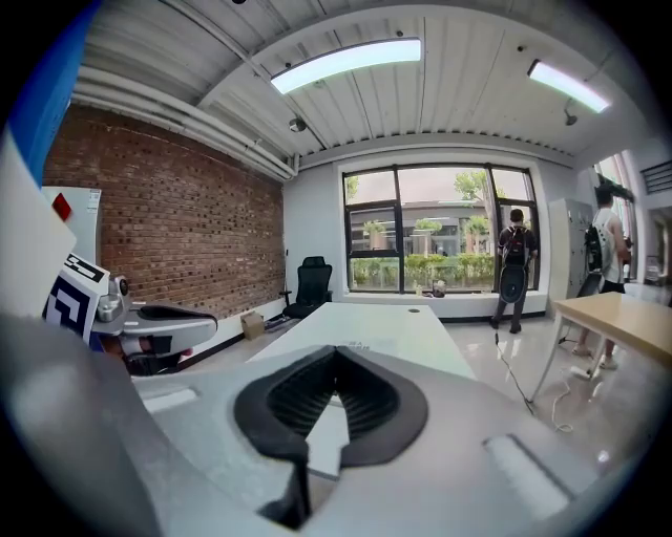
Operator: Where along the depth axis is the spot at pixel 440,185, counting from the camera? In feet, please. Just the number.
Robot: 7.1
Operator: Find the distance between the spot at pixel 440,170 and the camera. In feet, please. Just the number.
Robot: 7.0
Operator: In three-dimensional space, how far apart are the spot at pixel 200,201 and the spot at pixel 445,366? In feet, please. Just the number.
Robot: 7.8
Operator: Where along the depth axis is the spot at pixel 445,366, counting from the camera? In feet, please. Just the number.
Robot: 1.1
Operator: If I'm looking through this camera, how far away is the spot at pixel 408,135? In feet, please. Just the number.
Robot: 6.1
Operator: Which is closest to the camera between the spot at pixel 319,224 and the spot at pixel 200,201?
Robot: spot at pixel 200,201
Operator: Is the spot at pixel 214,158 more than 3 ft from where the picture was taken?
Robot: yes
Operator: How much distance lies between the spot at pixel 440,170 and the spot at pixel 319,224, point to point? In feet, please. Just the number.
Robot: 7.5
